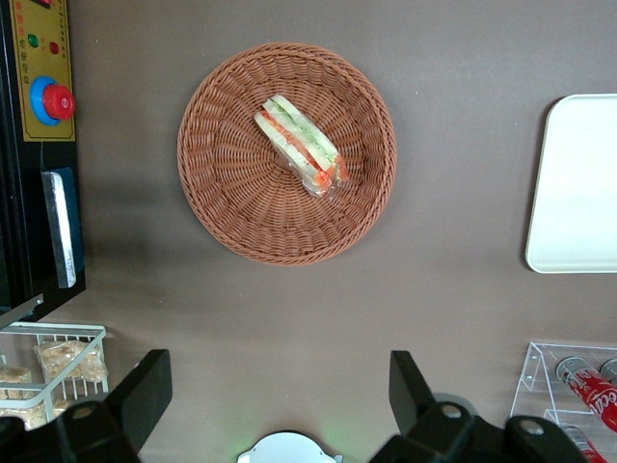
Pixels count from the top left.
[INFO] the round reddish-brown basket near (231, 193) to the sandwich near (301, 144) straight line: 15.9 centimetres.
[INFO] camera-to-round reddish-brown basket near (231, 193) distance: 55.4 centimetres.
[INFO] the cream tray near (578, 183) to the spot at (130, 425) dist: 64.3 centimetres.
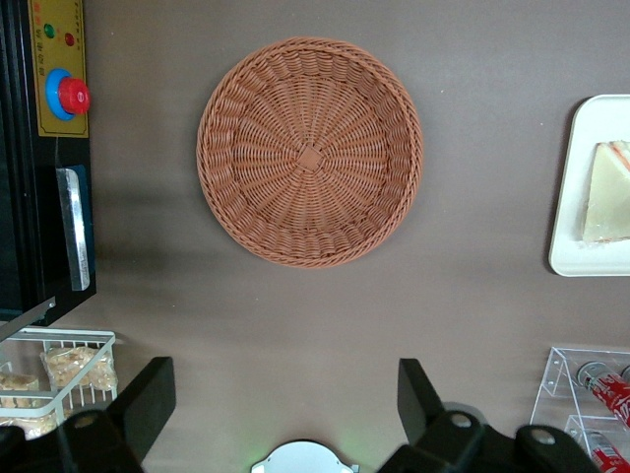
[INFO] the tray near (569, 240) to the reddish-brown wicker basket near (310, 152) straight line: 41.6 centimetres.
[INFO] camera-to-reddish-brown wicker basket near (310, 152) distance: 52.7 centimetres.
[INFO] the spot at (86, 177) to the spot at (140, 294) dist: 19.3 centimetres.
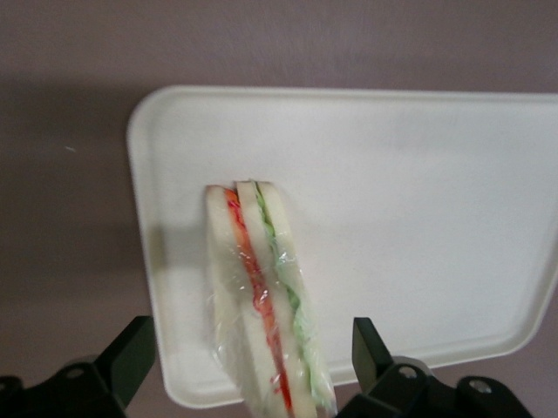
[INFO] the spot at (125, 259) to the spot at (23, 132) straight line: 10.0 centimetres.
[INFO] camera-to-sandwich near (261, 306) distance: 19.9 centimetres.
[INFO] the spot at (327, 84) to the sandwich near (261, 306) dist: 14.9 centimetres.
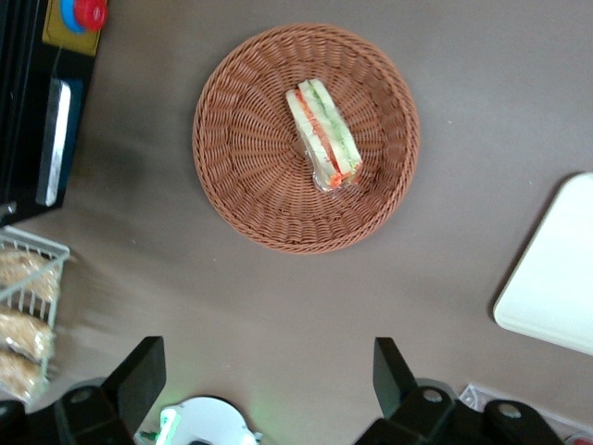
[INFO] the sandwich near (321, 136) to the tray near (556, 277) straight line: 43.8 centimetres.
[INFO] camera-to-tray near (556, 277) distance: 55.5 centimetres.
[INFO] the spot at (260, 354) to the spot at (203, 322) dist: 11.8 centimetres.
